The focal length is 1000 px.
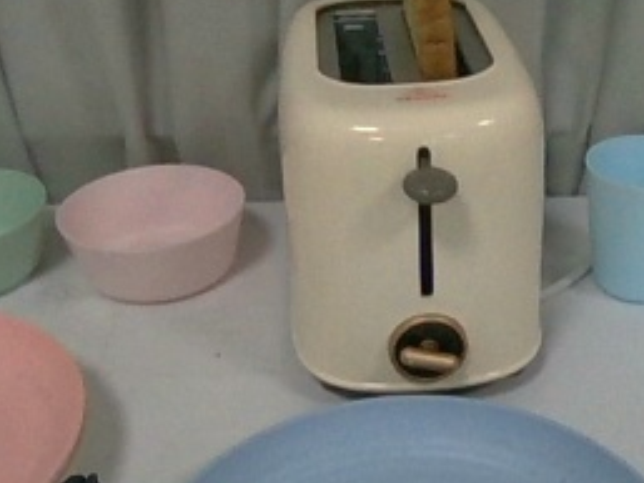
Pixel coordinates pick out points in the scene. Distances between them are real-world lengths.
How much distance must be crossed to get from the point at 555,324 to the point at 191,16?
0.294 m

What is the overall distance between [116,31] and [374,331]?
277 mm

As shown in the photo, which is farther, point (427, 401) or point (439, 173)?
point (427, 401)

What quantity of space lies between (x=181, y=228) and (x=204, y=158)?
0.169ft

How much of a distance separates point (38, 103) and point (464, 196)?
1.157 ft

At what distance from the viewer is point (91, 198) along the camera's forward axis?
66.1 cm

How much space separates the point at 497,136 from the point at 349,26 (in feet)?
0.515

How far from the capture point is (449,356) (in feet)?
1.599

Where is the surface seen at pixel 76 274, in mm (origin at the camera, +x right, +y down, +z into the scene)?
(-157, 21, 652)

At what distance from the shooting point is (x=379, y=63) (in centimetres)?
51.8

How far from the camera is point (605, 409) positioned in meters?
0.506

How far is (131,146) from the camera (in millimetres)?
689

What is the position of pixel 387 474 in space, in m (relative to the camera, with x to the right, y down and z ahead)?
(0.030, 0.108, 0.459)

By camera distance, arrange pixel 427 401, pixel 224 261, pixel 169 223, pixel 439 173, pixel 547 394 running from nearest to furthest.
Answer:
1. pixel 439 173
2. pixel 427 401
3. pixel 547 394
4. pixel 224 261
5. pixel 169 223

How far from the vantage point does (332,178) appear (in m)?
0.459

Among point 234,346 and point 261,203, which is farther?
point 261,203

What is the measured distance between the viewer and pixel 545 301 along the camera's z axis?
1.952ft

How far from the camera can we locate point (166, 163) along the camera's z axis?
0.703 metres

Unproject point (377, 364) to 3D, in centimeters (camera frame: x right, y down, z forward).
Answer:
(2.8, 6.1, 49.8)

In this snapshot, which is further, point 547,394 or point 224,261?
point 224,261

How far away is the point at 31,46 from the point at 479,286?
356 millimetres

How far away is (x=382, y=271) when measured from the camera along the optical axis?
0.474 meters

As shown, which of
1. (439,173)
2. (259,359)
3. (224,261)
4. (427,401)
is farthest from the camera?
(224,261)
